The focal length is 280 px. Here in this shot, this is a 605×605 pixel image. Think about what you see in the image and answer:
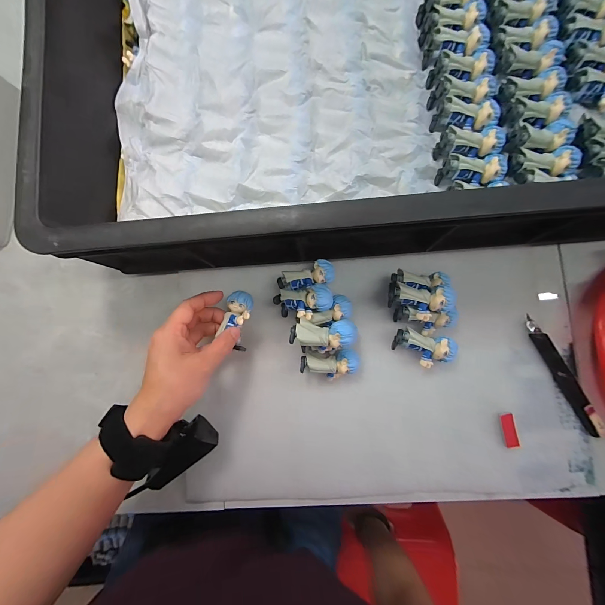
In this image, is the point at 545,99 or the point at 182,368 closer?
the point at 182,368

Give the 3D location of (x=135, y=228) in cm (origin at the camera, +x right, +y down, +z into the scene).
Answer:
(-13.2, -5.9, 22.2)

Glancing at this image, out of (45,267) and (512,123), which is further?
(45,267)

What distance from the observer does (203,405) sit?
0.324 meters

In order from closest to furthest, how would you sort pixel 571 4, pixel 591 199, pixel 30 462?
pixel 591 199, pixel 571 4, pixel 30 462

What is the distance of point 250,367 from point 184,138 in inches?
10.73

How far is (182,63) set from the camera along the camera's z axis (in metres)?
0.330

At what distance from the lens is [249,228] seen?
0.219 m

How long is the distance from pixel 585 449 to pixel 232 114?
525 millimetres

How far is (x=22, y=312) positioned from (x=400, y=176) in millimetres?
490

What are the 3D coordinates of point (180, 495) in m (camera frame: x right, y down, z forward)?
(-0.139, 0.219, 0.321)

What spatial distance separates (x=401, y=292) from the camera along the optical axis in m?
0.276

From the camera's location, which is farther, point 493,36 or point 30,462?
point 30,462

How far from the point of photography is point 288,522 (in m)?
0.431

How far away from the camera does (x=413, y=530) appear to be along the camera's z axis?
610 mm

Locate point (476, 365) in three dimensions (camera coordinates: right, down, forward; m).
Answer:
(0.192, 0.069, 0.311)

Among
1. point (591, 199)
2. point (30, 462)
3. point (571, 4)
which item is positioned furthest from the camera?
point (30, 462)

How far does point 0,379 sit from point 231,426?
0.305 metres

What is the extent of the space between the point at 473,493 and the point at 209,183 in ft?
1.451

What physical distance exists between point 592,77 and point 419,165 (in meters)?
0.168

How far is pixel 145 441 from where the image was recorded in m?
0.228

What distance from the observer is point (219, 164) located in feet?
1.039

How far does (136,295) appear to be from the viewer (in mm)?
353
